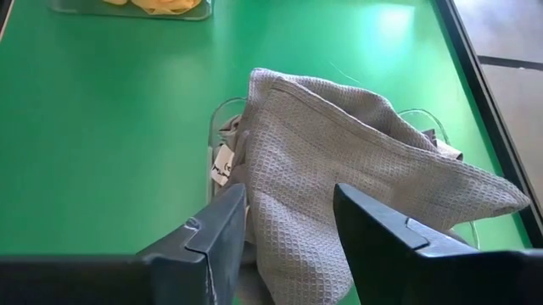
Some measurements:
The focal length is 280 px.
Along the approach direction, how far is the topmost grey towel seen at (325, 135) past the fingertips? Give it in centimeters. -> 12.6 cm
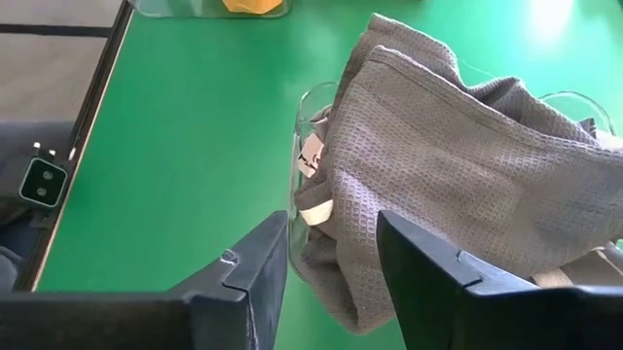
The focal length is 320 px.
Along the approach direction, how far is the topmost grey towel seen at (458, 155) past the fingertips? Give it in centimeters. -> 11.6 cm
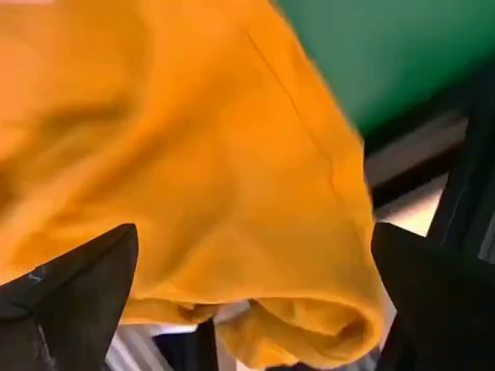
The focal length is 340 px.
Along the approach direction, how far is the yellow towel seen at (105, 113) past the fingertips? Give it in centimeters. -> 3.2 cm
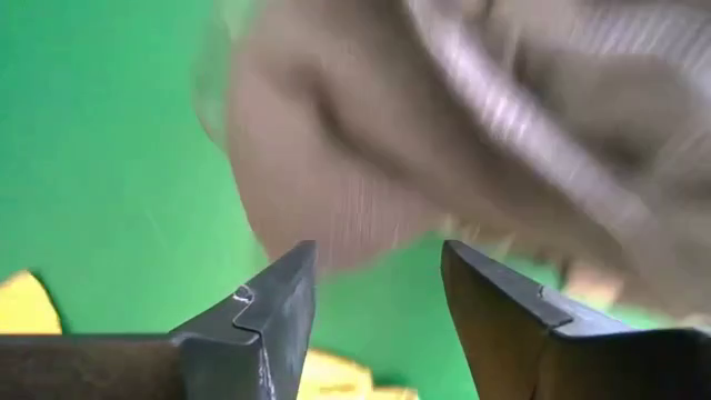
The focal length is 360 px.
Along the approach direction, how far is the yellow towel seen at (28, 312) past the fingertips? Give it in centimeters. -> 9.9 cm
